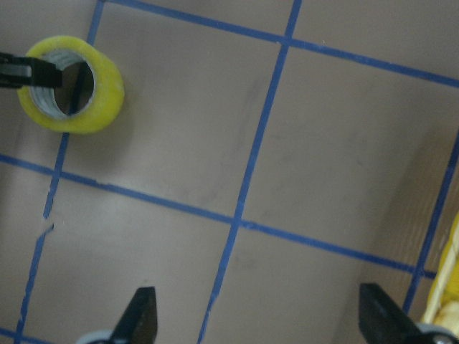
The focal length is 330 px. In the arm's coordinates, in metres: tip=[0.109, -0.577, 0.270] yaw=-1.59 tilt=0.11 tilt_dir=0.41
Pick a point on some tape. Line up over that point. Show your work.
Tape: at (64, 50)
Going straight down, the gripper lands at: (252, 217)
Gap right in the image ~ -0.216 m
Gap up in the image ~ 0.205 m
Image right, in the arm's axes = (cos(yaw), sin(yaw)) = (cos(-1.59), sin(-1.59)) = (-0.019, -1.000)
Image up, in the arm's axes = (-sin(yaw), cos(yaw)) = (1.000, -0.019)
Move = gap right * image right + gap up * image up = -0.216 * (-0.019, -1.000) + 0.205 * (1.000, -0.019) = (0.209, 0.212) m
Goal = tip + move = (0.109, -0.577) + (0.209, 0.212) = (0.318, -0.365) m
Length of the move = sqrt(0.209**2 + 0.212**2) = 0.298 m
Lined up to begin with (within 0.02 m)? 0.298 >= 0.02, so no
